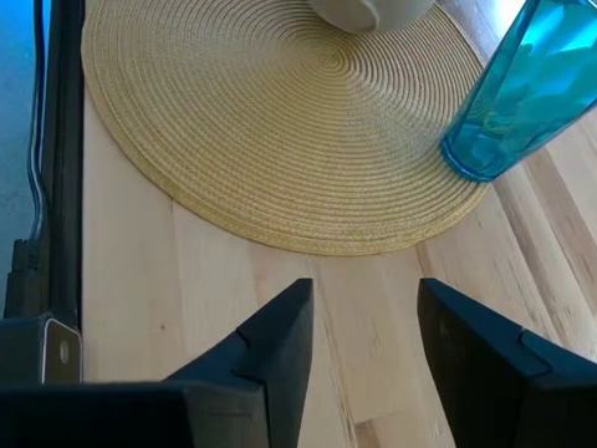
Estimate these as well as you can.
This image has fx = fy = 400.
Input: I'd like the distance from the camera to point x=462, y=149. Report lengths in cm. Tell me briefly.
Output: The camera is separated from point x=462, y=149 by 31.7 cm.
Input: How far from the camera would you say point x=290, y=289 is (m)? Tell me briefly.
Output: Point x=290, y=289 has a depth from the camera of 0.099 m.
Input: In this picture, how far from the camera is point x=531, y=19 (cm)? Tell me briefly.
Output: From where the picture was taken, point x=531, y=19 is about 23.3 cm away.
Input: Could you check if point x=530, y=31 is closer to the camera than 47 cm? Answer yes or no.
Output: Yes.
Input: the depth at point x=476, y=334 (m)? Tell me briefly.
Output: The distance from the camera to point x=476, y=334 is 0.069 m.
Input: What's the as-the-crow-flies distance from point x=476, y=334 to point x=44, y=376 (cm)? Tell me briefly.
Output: A string stretched from point x=476, y=334 to point x=44, y=376 would measure 16.9 cm.
